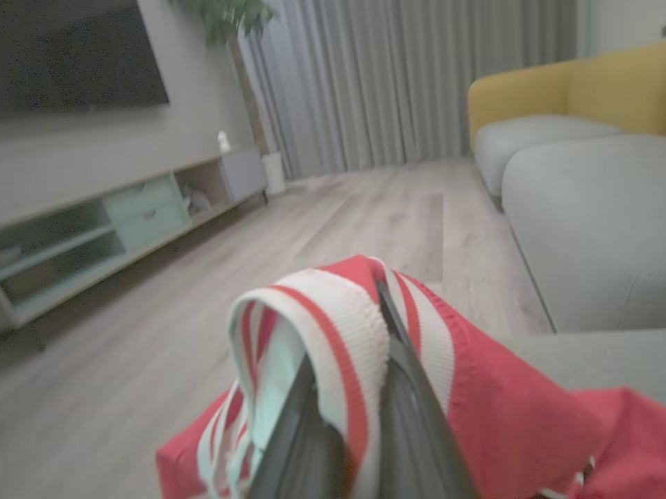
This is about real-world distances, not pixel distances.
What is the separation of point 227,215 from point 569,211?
2.585 metres

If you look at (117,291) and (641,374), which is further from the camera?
(117,291)

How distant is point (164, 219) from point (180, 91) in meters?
1.213

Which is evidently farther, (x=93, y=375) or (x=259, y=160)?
(x=259, y=160)

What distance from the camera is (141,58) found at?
219.7cm

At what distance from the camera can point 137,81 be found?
2.162 metres

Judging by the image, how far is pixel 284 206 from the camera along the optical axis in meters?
2.776

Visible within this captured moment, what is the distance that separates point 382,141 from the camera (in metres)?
3.530

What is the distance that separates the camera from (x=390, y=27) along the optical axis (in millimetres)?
3128

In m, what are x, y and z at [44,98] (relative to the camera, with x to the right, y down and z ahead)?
(-1.357, -0.714, 1.660)

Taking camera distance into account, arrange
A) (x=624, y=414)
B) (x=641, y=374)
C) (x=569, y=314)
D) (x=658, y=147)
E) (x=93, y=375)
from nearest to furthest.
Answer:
1. (x=624, y=414)
2. (x=641, y=374)
3. (x=569, y=314)
4. (x=658, y=147)
5. (x=93, y=375)

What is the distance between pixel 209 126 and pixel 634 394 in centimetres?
314.4

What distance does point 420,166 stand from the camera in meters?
3.190

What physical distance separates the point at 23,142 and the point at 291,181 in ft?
8.051

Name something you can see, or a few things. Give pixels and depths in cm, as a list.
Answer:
- wood floor (364, 222): 200.3 cm

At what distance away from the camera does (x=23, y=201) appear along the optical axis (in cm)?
163.5

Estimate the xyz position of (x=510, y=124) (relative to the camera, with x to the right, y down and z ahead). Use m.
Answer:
(1.091, -0.771, 2.024)

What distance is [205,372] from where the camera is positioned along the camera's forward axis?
1.030 m
